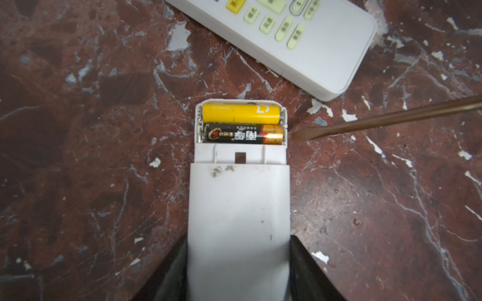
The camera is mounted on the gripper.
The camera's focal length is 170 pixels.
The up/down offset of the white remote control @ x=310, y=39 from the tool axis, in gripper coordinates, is 9.8 centimeters up.
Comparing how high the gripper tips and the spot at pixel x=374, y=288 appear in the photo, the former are higher.
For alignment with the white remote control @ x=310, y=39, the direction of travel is right.
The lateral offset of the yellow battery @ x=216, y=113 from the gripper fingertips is 1.2 centimeters left.
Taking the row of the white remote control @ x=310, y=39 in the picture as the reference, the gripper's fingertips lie below it.
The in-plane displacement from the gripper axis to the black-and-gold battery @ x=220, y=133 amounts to 1.0 centimeters left and 5.4 centimeters up.
